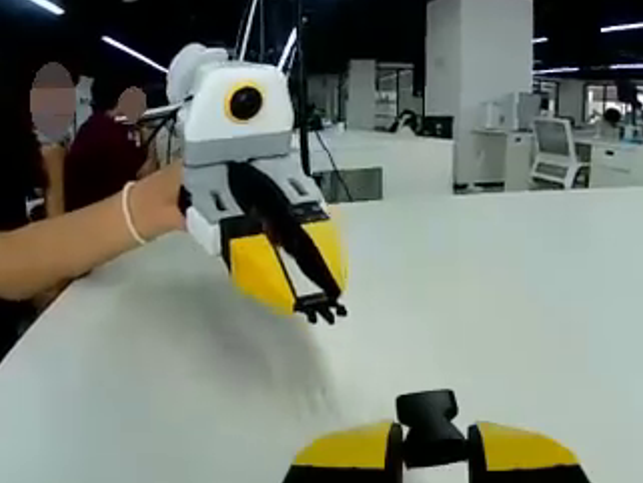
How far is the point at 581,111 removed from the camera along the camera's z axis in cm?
467.2

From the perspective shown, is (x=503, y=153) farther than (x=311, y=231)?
Yes

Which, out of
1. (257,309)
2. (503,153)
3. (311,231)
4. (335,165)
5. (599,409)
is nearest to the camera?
(599,409)

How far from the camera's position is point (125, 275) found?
1.324 feet

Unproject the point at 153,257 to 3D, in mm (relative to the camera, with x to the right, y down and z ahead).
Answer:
(-194, 17, 455)

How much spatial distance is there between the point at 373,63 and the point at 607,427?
5.970 m

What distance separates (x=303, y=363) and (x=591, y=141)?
10.605 ft

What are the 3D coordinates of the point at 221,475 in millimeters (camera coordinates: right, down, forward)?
(-50, 100, 162)

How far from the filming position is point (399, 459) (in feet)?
0.324

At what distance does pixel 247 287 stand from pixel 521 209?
0.477 m

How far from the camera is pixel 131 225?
345 millimetres

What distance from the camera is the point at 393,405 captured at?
0.627 ft

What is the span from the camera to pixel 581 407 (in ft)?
0.528

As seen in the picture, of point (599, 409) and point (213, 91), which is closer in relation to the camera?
point (599, 409)

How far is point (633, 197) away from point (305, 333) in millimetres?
710

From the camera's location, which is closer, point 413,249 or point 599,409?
point 599,409

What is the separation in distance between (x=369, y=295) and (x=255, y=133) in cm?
14.7

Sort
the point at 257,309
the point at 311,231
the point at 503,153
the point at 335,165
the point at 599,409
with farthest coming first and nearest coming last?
the point at 503,153 → the point at 335,165 → the point at 257,309 → the point at 311,231 → the point at 599,409

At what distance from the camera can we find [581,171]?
2.778m

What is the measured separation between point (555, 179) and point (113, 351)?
10.790 ft

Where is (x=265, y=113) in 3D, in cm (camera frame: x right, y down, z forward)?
(-4.0, -8.3, 27.0)

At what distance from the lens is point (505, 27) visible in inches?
165.04

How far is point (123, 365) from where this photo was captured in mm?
245
